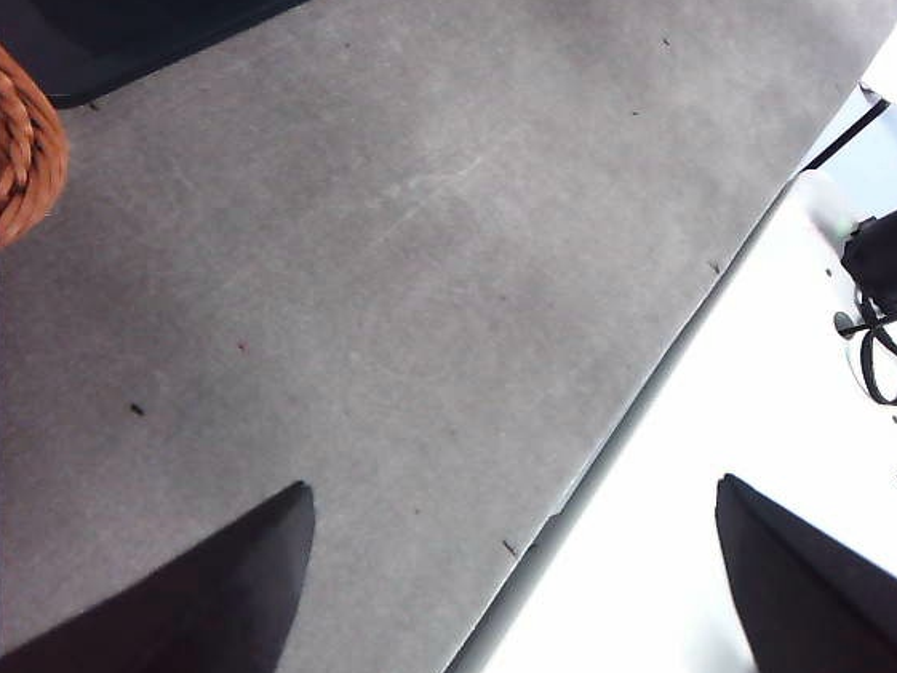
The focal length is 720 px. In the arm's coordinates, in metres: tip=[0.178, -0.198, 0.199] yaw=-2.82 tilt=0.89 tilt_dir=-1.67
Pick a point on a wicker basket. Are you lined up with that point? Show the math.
Wicker basket: at (31, 146)
Where the gripper would land if it went straight down: (305, 586)
Error right in the picture ≈ -0.107 m
Error up in the picture ≈ 0.113 m
Picture right, in the arm's axes = (cos(yaw), sin(yaw)) = (cos(-2.82), sin(-2.82)) = (-0.949, -0.316)
Picture up, in the arm's axes = (-sin(yaw), cos(yaw)) = (0.316, -0.949)
Move = error right · picture right + error up · picture up = -0.107 · (-0.949, -0.316) + 0.113 · (0.316, -0.949) = (0.137, -0.073) m
Goal = tip + move = (0.178, -0.198) + (0.137, -0.073) = (0.315, -0.271) m
Distance to move = √(0.137² + (-0.073)²) = 0.155 m
Lined up (within 0.02 m)? 0.155 ≥ 0.02, so no
